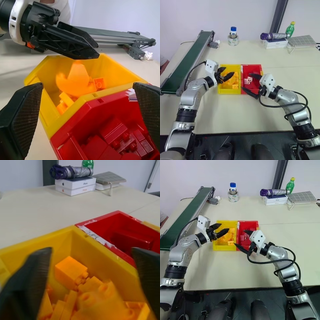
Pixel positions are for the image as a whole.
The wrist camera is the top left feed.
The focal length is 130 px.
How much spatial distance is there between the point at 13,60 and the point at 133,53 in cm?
47.1

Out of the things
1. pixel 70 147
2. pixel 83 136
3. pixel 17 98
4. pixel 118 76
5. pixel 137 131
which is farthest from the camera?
pixel 118 76

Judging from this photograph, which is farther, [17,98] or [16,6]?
[16,6]

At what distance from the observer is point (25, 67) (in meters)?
0.32

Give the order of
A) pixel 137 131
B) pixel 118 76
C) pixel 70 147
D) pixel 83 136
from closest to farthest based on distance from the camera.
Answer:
pixel 70 147 < pixel 83 136 < pixel 137 131 < pixel 118 76

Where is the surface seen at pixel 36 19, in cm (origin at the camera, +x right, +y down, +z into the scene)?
(-5.3, -7.4, 15.8)

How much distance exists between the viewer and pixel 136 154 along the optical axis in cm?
17.1

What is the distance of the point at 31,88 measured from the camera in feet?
0.27

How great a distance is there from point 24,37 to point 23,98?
0.13m

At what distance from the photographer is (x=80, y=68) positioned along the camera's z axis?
0.22 metres

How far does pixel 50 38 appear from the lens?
16.1 centimetres

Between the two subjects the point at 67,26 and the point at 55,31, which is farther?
the point at 67,26

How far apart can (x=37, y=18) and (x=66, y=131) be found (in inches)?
5.39

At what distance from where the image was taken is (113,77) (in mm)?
259

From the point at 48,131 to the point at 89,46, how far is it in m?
0.12

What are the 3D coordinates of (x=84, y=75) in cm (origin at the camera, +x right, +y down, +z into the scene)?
(0.8, -0.7, 23.1)

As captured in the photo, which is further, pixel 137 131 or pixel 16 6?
pixel 137 131

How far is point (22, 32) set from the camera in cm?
16.7

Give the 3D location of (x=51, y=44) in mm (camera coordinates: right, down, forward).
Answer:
(-36, -45, 165)

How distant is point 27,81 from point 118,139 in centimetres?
16.0

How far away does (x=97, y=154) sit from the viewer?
0.15 meters

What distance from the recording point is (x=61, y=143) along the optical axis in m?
0.14

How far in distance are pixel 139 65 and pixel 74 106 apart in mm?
455
